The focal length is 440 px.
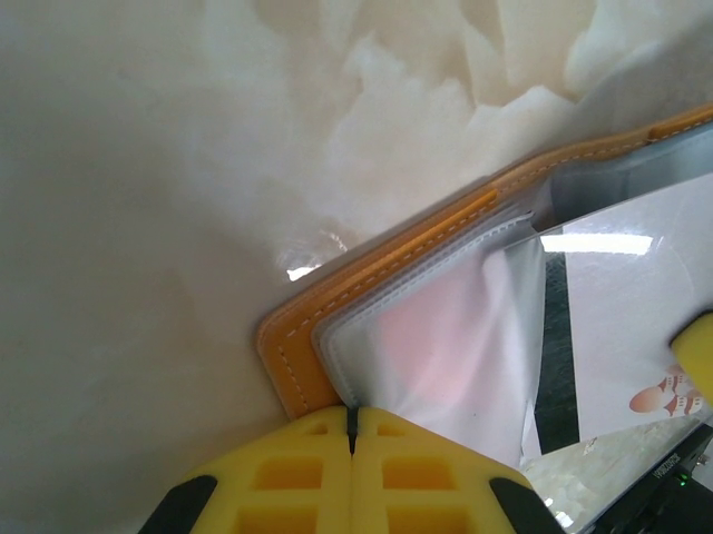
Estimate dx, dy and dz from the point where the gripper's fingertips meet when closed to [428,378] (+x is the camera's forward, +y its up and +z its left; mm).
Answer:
(2, 11, -16)

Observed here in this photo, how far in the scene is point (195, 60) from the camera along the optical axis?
0.053 m

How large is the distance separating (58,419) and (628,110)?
0.464 feet

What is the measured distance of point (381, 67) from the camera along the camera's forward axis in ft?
0.224

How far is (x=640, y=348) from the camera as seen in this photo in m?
0.112

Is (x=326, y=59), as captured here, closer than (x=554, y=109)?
Yes

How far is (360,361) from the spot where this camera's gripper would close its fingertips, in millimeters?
20

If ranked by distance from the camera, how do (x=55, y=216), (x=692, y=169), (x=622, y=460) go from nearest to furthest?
1. (x=55, y=216)
2. (x=692, y=169)
3. (x=622, y=460)

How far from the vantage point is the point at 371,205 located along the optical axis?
78 millimetres

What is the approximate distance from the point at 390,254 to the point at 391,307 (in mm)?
10

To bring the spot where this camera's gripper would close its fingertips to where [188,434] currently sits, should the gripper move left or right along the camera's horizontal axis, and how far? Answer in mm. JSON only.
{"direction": "left", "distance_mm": 29}

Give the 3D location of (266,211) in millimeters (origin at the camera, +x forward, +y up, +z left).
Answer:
(67, 9, 13)

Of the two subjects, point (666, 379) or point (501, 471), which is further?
point (666, 379)

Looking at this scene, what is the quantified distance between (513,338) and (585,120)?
2.18 inches

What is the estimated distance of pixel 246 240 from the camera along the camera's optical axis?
0.221 ft

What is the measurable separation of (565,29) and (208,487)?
10.5 centimetres

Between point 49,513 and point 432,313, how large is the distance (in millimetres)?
73

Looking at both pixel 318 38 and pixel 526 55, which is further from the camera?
pixel 526 55

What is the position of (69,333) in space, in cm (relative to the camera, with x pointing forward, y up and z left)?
(5.8, -0.8, 3.7)

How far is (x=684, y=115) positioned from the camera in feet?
0.433

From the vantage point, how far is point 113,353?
0.062 m

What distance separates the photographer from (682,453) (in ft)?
1.251

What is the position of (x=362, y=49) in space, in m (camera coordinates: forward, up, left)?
(0.065, 0.033, -0.002)

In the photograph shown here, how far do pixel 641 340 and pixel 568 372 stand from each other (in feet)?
0.064

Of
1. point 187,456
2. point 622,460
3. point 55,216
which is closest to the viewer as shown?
point 55,216

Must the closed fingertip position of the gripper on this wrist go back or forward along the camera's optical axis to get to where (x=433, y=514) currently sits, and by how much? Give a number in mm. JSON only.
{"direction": "back", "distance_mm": 36}

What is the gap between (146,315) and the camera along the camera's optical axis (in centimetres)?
6.3
